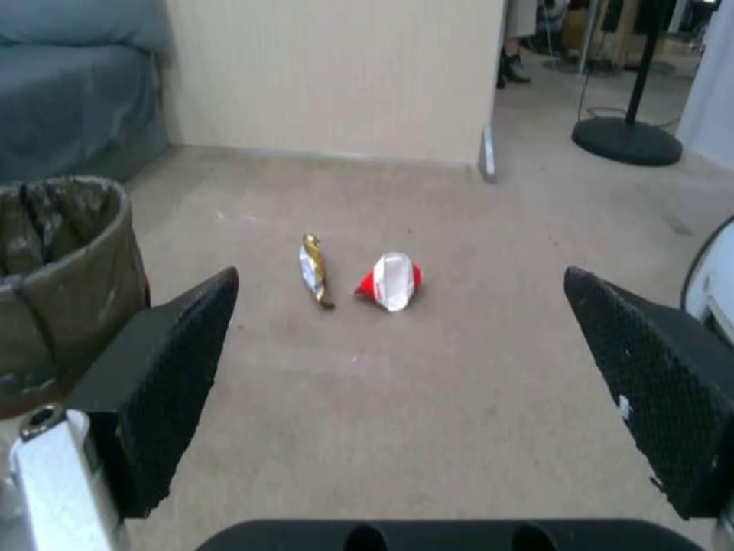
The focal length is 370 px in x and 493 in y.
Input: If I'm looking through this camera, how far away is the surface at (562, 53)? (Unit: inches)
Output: 126.2 in
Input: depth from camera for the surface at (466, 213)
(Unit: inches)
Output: 44.5 in
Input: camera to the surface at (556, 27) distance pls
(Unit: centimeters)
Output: 315.3 cm
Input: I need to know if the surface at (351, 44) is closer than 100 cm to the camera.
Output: nope
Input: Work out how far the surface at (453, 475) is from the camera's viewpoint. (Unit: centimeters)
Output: 54.1 cm
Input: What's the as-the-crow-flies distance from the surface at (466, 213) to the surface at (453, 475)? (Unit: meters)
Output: 0.710 m
